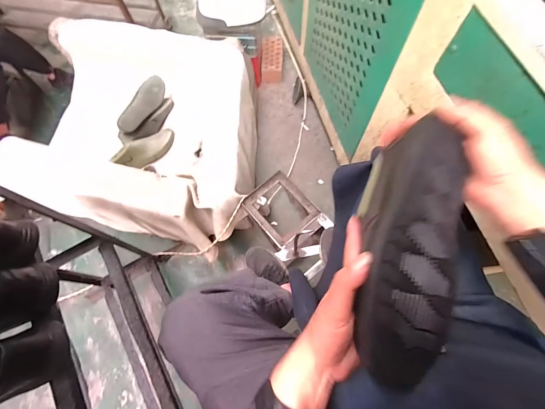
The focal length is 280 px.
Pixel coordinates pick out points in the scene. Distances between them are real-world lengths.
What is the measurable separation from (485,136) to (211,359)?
427mm

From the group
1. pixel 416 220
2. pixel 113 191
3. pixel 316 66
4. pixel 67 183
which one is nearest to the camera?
pixel 416 220

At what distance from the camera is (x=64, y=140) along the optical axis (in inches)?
48.71

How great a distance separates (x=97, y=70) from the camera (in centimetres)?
127.5

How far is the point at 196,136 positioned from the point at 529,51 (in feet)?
2.916

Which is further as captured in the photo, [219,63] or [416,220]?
[219,63]

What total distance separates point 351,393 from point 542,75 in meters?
0.448

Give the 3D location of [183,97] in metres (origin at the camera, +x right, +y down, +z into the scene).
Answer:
(-0.366, -0.443, 1.139)

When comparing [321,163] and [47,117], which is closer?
[321,163]

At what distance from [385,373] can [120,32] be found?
1.527 meters

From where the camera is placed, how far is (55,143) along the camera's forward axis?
1.208 meters

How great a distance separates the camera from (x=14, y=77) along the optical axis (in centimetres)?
141.5

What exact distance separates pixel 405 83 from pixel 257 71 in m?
0.915

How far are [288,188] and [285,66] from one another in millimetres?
860

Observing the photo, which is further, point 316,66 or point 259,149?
point 259,149

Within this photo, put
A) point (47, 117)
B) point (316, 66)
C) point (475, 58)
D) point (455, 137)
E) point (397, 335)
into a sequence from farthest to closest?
point (47, 117), point (316, 66), point (475, 58), point (455, 137), point (397, 335)

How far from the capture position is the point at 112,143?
1.368 m

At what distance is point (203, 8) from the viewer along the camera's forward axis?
1.145 metres

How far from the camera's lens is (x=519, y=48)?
0.364 metres

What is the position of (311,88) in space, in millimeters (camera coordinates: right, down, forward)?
(181, -542, 1291)

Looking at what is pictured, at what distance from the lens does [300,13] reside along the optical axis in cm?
115.7

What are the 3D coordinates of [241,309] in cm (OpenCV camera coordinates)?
(-4.9, 16.5, 43.2)

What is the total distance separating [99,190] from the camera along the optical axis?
2.933 feet
